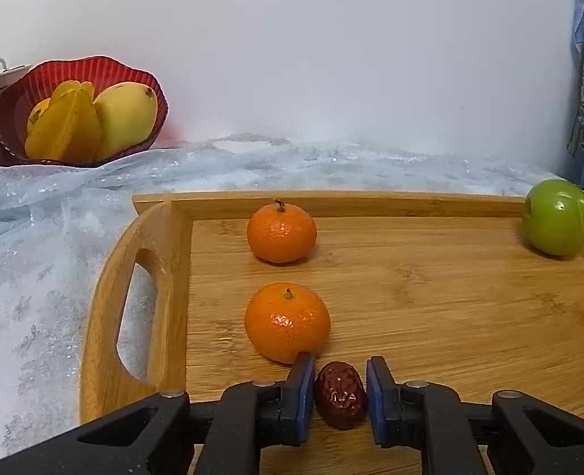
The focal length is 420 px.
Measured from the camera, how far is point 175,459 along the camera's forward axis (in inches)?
3.16

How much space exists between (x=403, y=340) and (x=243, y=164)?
0.954ft

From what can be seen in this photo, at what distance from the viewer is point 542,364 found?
0.18m

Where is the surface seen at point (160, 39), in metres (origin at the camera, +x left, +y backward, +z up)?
(0.198, -0.552, 0.289)

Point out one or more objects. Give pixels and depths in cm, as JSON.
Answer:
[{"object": "tangerine", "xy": [287, 322], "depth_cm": 17.0}, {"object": "red date", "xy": [341, 395], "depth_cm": 13.3}]

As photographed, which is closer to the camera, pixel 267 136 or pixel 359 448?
pixel 359 448

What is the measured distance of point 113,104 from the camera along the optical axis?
40.9cm

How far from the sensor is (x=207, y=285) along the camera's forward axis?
9.04 inches

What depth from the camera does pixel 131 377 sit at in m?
0.14

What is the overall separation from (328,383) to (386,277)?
4.77 inches

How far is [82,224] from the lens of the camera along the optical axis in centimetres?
29.7

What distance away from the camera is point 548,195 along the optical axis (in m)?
0.27

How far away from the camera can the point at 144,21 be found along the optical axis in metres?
0.54

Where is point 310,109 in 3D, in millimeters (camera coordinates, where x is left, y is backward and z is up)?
(-25, -630, 197)

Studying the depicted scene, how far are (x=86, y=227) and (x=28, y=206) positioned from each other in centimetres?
7.7

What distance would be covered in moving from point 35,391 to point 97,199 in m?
0.20

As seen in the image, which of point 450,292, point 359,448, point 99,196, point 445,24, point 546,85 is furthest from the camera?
point 546,85

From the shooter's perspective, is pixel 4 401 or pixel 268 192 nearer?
pixel 4 401
